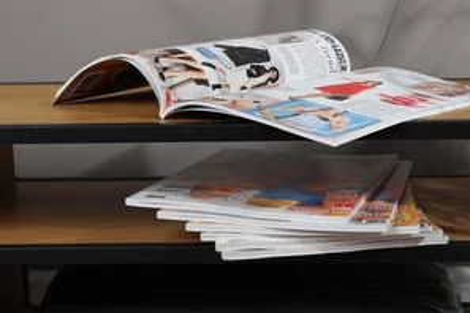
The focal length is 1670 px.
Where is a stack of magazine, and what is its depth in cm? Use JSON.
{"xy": [295, 203], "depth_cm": 162.6}
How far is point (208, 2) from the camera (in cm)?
206.1
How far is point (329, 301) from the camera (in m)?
1.727
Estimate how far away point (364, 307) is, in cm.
171.1
